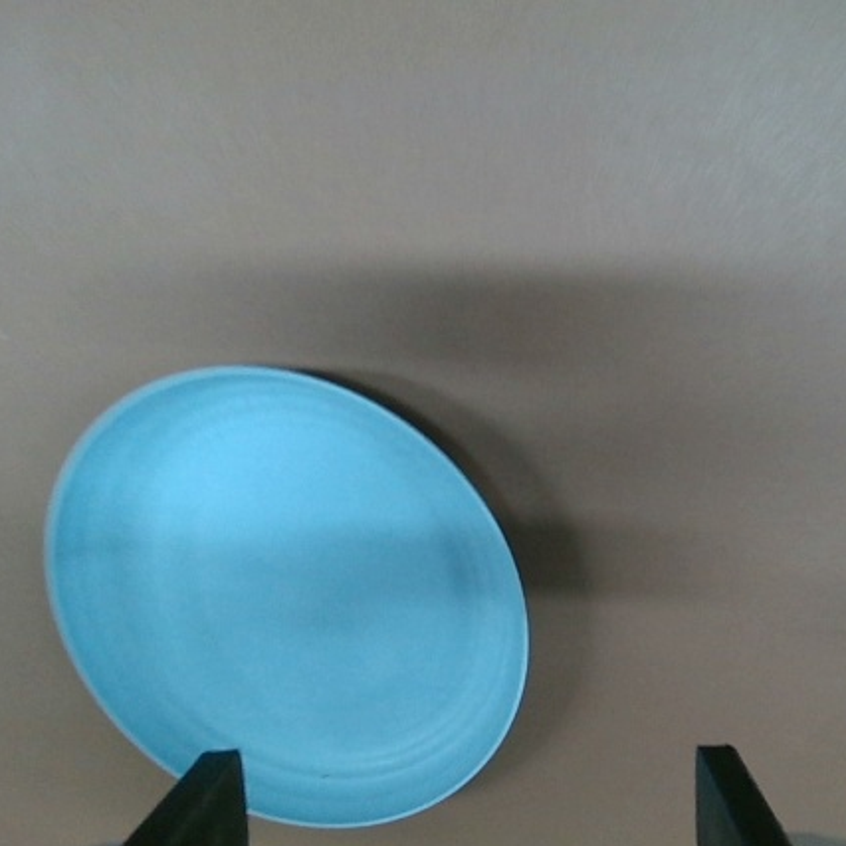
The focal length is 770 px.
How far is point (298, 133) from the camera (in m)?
0.265
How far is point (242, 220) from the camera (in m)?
0.278
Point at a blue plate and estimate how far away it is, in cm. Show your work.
Pixel: (284, 583)
Edge pixels: (57, 480), (516, 709)
Span in pixels = √((516 - 57)² + (709 - 480)²) = 513 px
Physical span ≈ 20.6 cm
Depth = focal length · physical span / span in pixels = 770 · 20.6 / 513 = 30.9 cm
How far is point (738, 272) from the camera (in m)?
0.253
